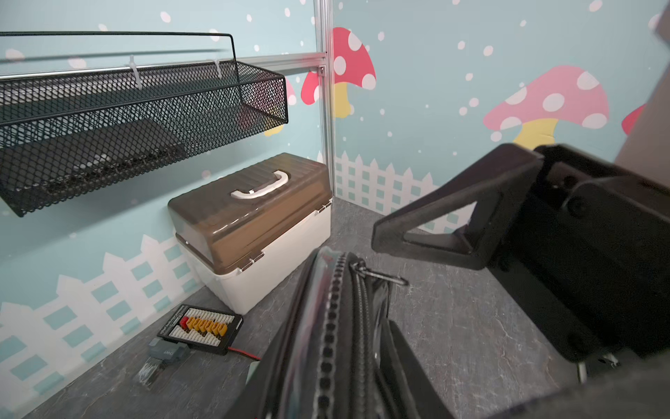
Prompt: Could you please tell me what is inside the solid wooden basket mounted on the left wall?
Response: The basket is black metal mesh, not wood; it holds a dark, flat item.

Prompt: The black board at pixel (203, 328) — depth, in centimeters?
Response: From the lens, the black board at pixel (203, 328) is about 45.3cm away.

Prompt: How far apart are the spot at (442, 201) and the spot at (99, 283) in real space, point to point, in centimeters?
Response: Between the spot at (442, 201) and the spot at (99, 283), the distance is 60.8cm.

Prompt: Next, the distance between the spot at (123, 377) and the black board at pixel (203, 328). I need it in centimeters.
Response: The segment joining the spot at (123, 377) and the black board at pixel (203, 328) has a length of 13.4cm.

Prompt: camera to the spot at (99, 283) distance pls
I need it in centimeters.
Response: The spot at (99, 283) appears at a camera distance of 43.4cm.

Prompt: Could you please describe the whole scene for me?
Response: A pouch-like item with a dark zipper stands close to the camera on a grey, stone-patterned surface, with a black gripper at the right. Behind it are a white case with a brown see-through lid, a small black board with yellow connectors, and a black mesh basket on the left. The pale blue walls are decorated with mushrooms, white dots and a white picket fence.

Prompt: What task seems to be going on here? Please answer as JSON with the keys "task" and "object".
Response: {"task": "handling or reaching for an item with a gripper", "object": "pouch-like item with a dark zipper"}

